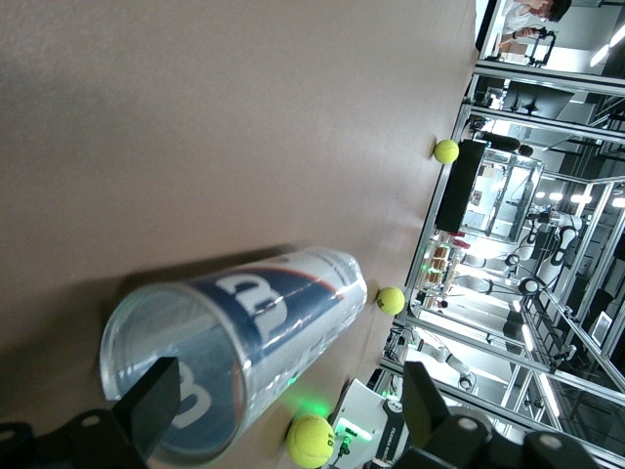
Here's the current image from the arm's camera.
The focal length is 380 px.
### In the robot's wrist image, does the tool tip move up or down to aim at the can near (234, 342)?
up

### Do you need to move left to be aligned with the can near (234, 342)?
yes

